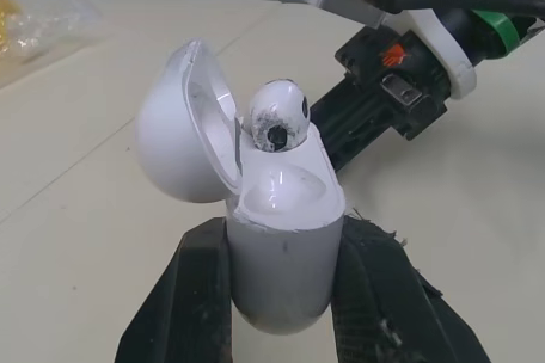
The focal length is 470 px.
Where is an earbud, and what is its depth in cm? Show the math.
Position in the image: (279, 117)
Endpoints: (249, 116), (308, 116)
Apparent size = 308 - 249 = 59 px
Actual size: about 1.1 cm
Distance from the camera = focal length * actual size / apparent size = 470 * 1.1 / 59 = 8.8 cm
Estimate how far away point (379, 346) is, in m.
0.064
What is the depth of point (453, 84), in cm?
22.3
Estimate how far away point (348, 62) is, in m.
0.233
